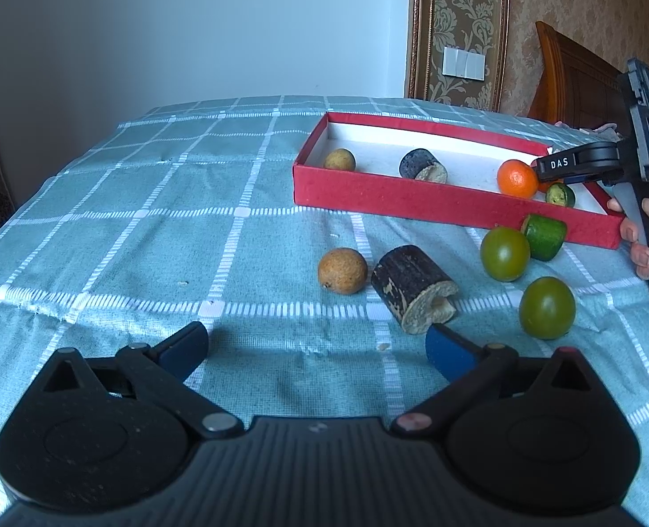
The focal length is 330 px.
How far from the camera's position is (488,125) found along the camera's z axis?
0.52 metres

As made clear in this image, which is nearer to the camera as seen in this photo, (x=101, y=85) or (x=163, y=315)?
(x=163, y=315)

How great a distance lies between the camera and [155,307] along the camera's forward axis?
17.0cm

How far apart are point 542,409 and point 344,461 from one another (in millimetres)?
45

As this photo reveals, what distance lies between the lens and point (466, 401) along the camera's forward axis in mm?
69

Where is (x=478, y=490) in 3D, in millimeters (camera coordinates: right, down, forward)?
(26, 39, 42)

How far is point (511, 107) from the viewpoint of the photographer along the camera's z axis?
1.03m

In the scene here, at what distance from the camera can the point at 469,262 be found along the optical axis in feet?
0.70

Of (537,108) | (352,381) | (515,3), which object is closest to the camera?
(352,381)

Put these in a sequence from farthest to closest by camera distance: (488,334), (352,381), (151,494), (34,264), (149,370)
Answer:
(34,264) > (488,334) > (352,381) > (149,370) > (151,494)

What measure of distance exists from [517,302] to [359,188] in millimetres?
136

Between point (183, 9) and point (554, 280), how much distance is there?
2.993 ft

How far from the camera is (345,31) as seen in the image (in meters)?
0.75

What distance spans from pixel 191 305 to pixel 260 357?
5.4 centimetres

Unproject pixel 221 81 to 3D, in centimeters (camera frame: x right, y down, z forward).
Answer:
(-26.9, -47.4, 74.3)

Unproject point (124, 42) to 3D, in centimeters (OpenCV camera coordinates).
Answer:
(-50.7, -55.1, 58.5)

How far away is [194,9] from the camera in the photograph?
600 mm

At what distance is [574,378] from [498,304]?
0.11m

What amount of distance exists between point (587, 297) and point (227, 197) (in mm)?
298

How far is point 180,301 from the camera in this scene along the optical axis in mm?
176

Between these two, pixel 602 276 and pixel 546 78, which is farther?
pixel 546 78

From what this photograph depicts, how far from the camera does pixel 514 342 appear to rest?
0.16 m

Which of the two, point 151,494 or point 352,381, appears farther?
point 352,381
